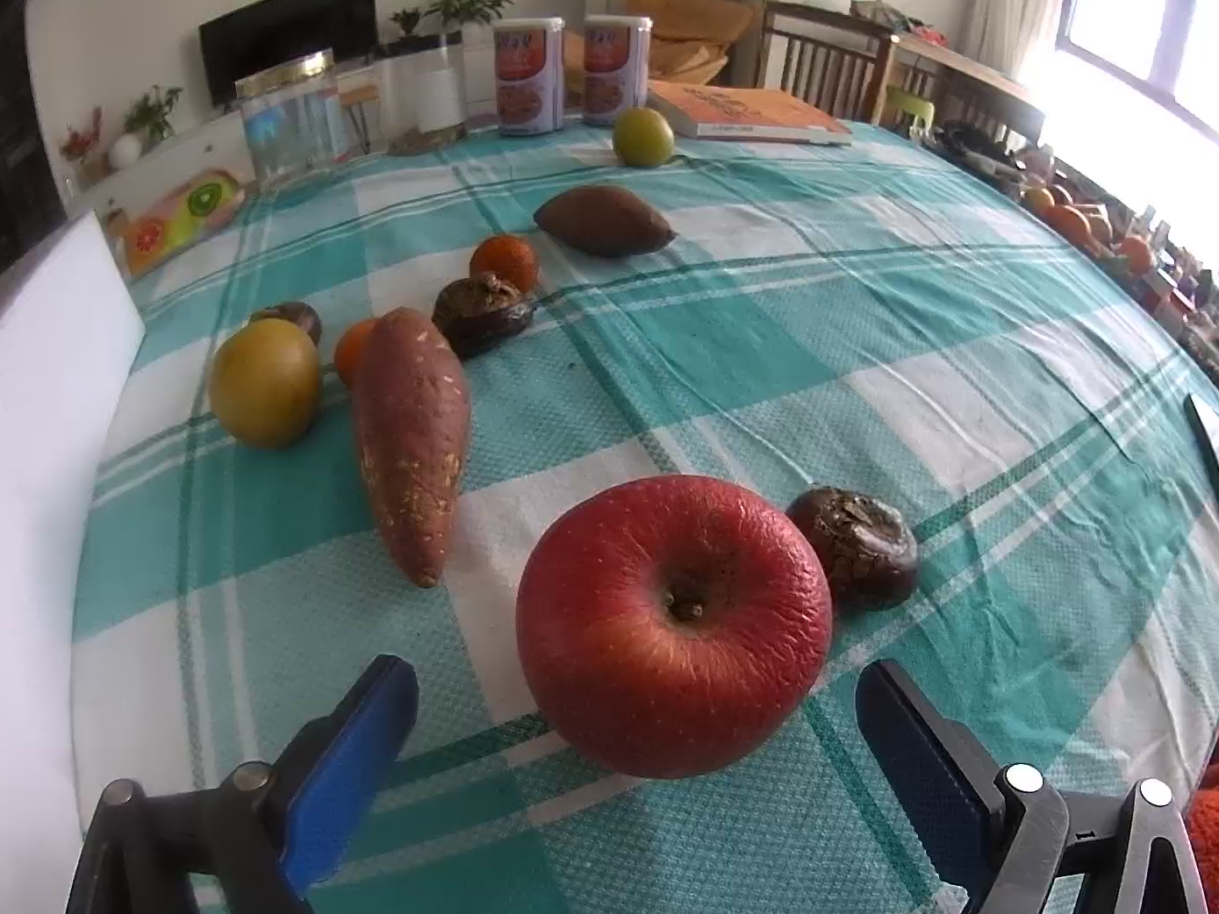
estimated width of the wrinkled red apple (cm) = 6
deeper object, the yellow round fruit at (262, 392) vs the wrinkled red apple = yellow round fruit
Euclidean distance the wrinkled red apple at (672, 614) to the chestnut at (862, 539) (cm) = 7
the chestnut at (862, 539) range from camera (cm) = 14
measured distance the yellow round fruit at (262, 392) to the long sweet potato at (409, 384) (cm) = 6
